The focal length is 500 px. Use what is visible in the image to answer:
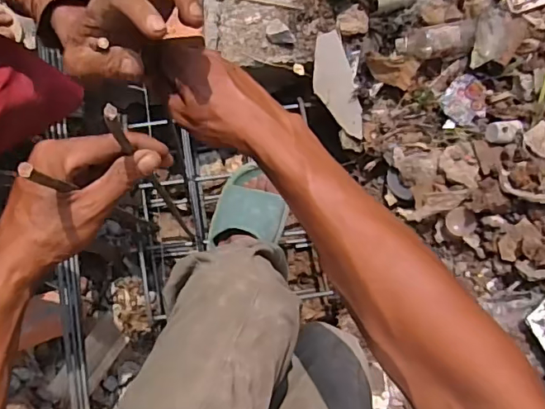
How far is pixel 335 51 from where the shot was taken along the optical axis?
892 mm

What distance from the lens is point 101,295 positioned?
3.254 ft

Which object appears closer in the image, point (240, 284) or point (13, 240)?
point (13, 240)

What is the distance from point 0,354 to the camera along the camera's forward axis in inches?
13.09

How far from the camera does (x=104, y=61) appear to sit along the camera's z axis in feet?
1.18

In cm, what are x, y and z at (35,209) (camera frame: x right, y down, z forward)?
(-16.3, 0.4, 33.9)

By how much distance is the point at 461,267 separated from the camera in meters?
0.78

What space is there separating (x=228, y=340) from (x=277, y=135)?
16.3cm

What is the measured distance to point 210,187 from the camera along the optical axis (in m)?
1.14

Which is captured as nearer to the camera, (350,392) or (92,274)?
(350,392)

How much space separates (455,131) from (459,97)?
0.181ft

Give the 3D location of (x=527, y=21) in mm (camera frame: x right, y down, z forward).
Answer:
(403, -289, 808)

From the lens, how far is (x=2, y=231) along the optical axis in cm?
34.5

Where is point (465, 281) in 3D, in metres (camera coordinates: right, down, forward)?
(0.296, 0.119, 0.771)

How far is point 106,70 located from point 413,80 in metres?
0.62

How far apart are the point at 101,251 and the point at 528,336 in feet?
2.51

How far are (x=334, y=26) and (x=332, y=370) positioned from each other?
602mm

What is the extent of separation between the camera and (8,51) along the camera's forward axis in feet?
2.25

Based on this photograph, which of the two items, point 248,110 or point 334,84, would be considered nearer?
point 248,110

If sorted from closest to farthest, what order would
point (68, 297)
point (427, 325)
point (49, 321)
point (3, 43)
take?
point (427, 325) < point (3, 43) < point (68, 297) < point (49, 321)

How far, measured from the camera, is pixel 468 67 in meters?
0.81

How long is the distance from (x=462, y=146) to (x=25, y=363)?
820 mm

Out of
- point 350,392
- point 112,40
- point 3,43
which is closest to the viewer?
point 112,40
